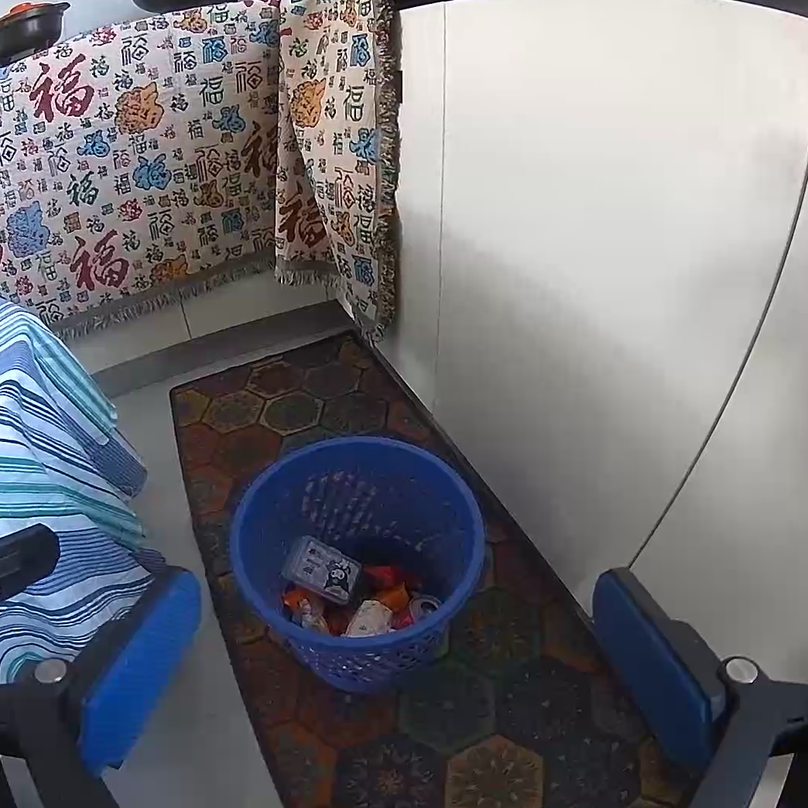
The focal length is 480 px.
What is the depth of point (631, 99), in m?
0.254
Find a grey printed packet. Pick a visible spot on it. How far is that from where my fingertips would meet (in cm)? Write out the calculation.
Where the fingertips would meet: pixel (398, 556), depth ≈ 12.9 cm
Grey printed packet: pixel (323, 570), depth ≈ 55.5 cm
Forward = object depth - fingertip depth = 55.5 - 12.9 = 42.6 cm
Right of the fingertips ≈ -8.8 cm
Down from the fingertips ≈ 14.0 cm
Straight-line distance = √(forward² + right² + down²) = √(42.6² + (-8.8)² + 14.0²) = 45.7 cm
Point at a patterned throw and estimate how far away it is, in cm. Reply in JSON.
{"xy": [94, 164], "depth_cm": 61.4}
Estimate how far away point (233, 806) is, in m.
0.418
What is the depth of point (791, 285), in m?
0.206
